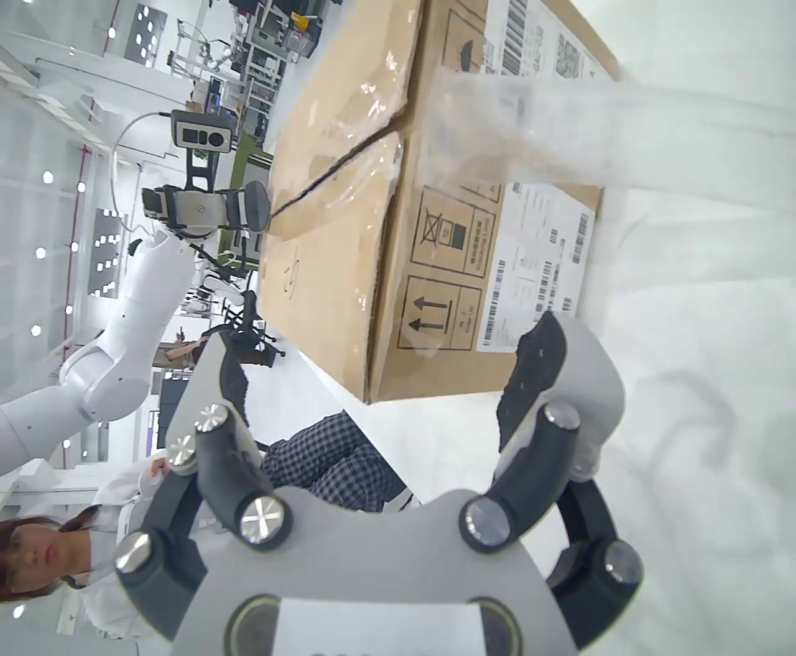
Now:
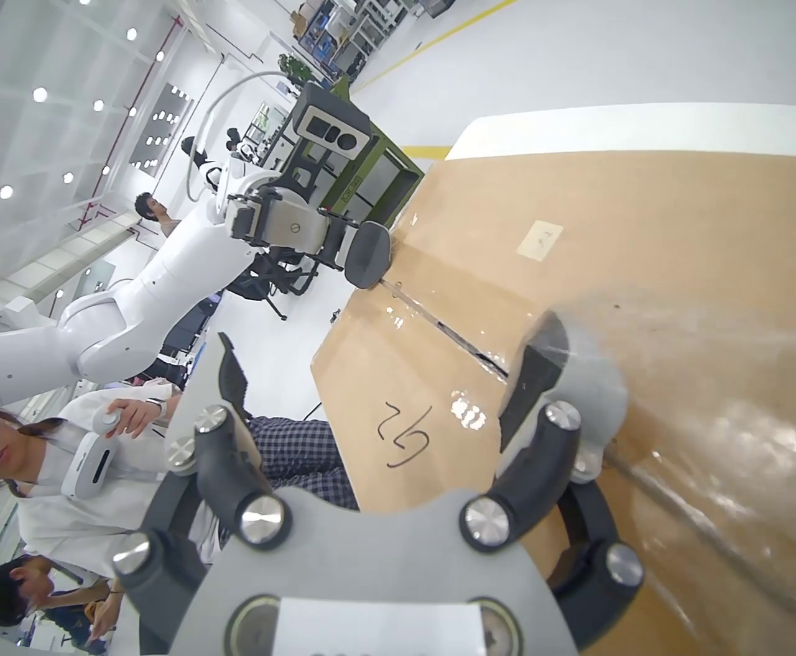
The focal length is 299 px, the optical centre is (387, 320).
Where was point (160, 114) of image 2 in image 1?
[101, 239]
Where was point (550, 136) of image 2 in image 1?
hidden
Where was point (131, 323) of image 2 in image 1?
[117, 357]
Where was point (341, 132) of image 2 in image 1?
[208, 133]
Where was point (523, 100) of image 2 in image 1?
hidden
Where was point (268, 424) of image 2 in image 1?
[286, 444]
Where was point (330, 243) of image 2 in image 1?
[232, 212]
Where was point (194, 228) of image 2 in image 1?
[139, 261]
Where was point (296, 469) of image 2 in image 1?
[324, 469]
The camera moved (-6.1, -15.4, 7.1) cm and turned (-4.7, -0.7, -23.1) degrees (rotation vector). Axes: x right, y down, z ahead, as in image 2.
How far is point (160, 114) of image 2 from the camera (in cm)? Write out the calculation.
In image 1: (101, 239)
Lens distortion: too large to triangulate
Depth ≈ 485.7 cm
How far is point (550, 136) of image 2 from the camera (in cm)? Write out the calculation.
In image 1: hidden, so can't triangulate
Depth ≈ 38.7 cm
